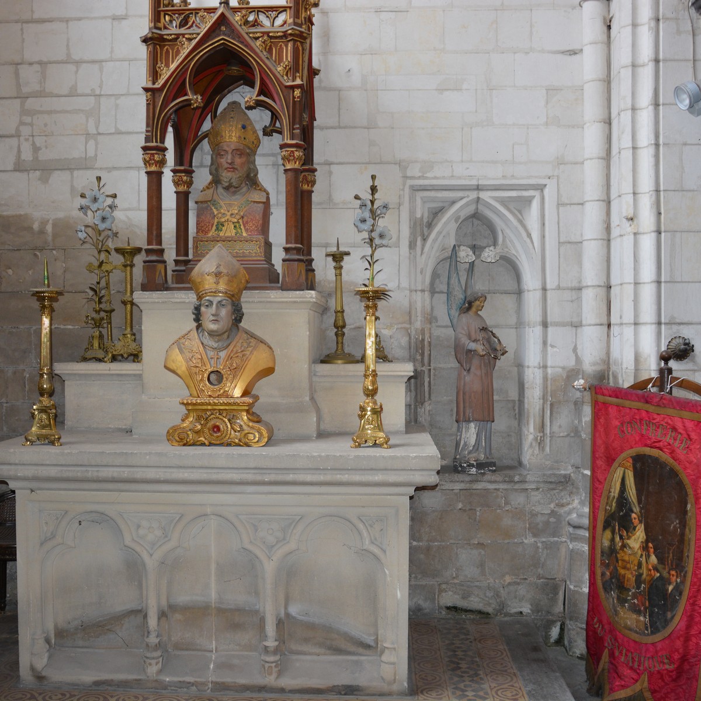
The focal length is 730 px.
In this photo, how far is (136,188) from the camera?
532 centimetres

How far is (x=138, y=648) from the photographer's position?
156 inches

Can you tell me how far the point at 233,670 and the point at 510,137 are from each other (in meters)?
3.88

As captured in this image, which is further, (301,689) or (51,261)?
(51,261)

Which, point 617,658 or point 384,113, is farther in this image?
point 384,113

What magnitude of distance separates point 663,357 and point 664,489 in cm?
72

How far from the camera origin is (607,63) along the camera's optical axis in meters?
5.03

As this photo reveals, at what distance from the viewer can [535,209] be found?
522cm

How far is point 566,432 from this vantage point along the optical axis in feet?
17.0

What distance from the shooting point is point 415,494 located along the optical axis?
5188 millimetres

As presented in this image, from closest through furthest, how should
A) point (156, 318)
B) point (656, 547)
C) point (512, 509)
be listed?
point (656, 547) → point (156, 318) → point (512, 509)

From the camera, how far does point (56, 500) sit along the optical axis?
386cm

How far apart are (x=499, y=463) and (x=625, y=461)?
1.65m

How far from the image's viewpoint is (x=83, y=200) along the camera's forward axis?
16.9 ft

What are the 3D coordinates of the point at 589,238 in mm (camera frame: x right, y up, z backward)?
(1641, 769, -5004)

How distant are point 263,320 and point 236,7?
1.90m

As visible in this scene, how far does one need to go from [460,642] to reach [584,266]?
8.67 ft

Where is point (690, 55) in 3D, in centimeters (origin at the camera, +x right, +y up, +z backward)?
(210, 182, -450)

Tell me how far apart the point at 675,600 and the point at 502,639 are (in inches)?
59.0

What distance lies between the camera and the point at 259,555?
3.81 m

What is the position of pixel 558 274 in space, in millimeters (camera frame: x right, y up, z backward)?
(1479, 543, -5180)

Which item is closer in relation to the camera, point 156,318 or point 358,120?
point 156,318

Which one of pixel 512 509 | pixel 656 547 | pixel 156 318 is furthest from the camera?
pixel 512 509
